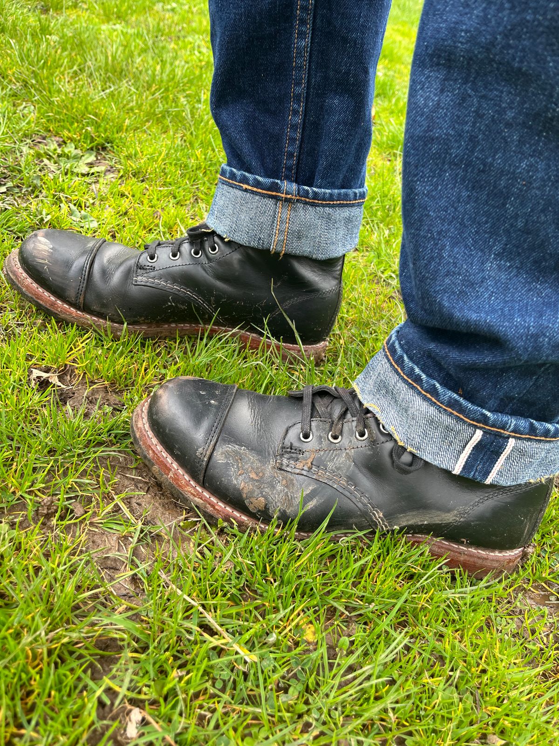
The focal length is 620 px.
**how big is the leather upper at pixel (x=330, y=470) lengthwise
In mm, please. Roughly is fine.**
291 millimeters

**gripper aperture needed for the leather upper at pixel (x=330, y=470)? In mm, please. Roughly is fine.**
93 millimeters

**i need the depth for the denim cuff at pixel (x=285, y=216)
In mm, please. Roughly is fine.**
514 millimeters

